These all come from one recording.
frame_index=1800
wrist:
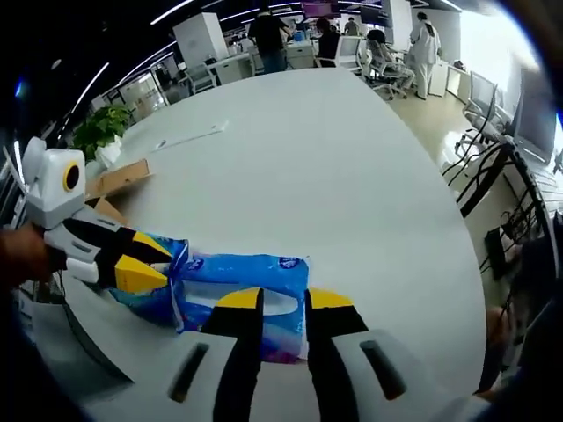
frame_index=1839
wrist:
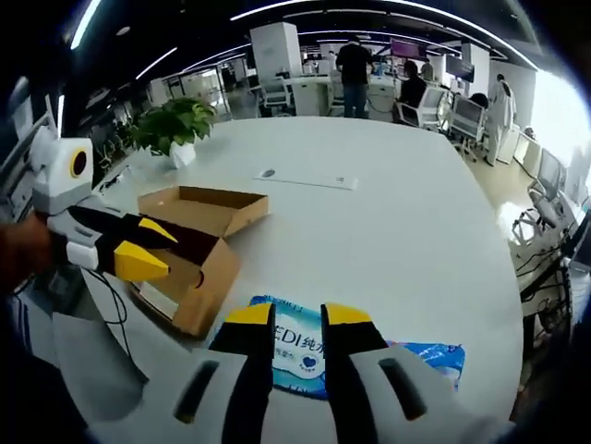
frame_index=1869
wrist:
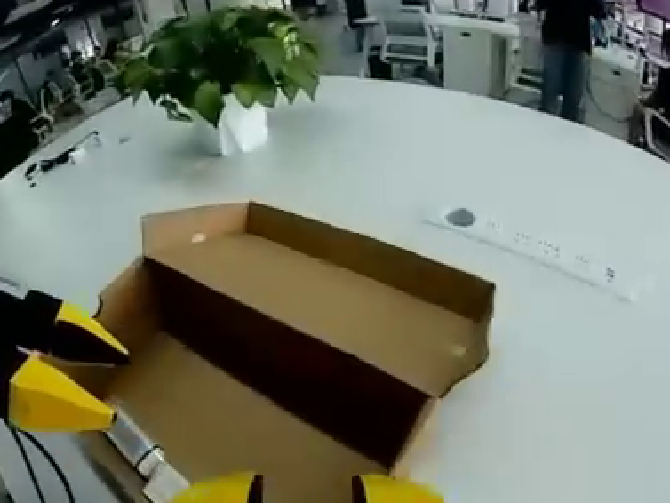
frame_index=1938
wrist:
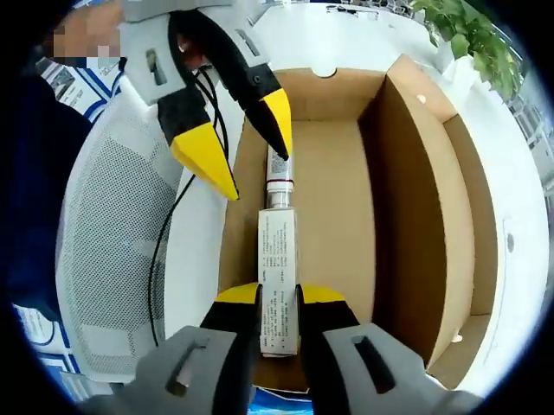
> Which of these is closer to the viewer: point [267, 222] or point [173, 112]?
Point [173, 112].
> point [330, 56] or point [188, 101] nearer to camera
Point [188, 101].
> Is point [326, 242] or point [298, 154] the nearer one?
Point [326, 242].
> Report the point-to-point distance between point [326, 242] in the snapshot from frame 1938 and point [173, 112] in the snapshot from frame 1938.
17.3 cm.
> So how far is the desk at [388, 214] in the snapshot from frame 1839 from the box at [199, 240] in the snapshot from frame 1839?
38.5 cm.
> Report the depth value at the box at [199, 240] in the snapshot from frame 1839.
31.3 cm.
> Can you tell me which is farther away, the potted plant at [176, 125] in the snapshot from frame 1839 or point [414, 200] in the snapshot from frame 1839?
The potted plant at [176, 125] in the snapshot from frame 1839.
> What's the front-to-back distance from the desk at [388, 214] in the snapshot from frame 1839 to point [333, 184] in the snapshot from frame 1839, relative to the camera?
9.5 cm.
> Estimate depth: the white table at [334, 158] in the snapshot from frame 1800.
28.7 cm.
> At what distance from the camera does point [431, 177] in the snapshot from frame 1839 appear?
47.4 cm.
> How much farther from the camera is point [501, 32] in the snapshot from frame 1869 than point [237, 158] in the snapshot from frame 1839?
172.0 cm.
